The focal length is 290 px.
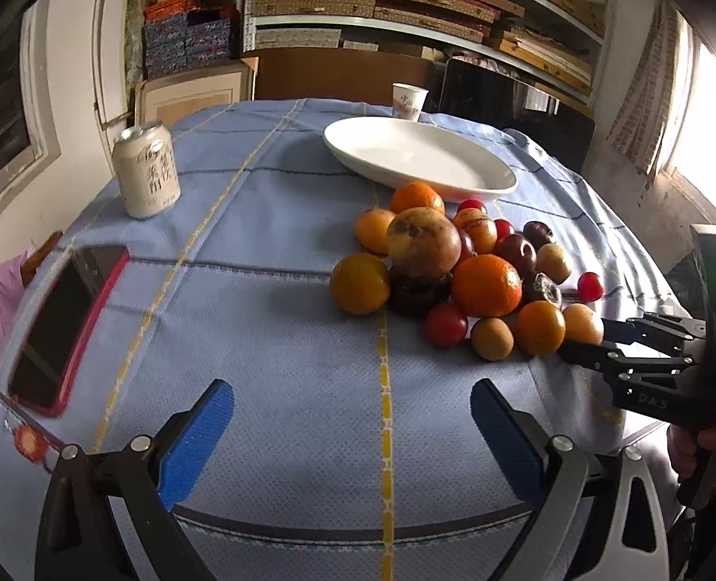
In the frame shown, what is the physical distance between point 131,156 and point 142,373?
193 mm

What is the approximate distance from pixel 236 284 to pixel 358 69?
4.382ft

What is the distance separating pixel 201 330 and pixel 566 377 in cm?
24.7

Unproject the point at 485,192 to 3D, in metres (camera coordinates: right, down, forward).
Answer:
(0.127, -0.097, 0.259)

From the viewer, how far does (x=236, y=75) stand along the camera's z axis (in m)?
0.968

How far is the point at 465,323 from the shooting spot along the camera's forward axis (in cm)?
16.8

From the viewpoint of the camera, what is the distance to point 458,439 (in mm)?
128

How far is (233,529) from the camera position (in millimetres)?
86

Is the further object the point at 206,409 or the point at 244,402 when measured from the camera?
the point at 244,402

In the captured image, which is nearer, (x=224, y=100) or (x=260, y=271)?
(x=260, y=271)

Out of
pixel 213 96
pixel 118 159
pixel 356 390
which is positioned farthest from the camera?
pixel 213 96

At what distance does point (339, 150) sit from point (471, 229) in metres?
0.159

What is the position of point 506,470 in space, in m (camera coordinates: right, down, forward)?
(0.047, 0.056, 0.070)

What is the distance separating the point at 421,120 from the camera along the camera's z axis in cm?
55.9

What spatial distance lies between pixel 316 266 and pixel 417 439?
136 millimetres

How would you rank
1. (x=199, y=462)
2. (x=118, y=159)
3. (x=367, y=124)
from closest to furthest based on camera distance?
(x=199, y=462), (x=118, y=159), (x=367, y=124)

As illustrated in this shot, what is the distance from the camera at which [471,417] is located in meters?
0.138

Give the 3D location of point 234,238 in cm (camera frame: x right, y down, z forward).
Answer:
(-10.1, -4.3, 22.4)

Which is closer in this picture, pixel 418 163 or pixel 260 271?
pixel 260 271

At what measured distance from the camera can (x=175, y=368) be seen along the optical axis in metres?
0.140

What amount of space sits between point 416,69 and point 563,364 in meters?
1.406

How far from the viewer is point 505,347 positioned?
15.8 cm

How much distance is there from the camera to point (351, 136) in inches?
14.64
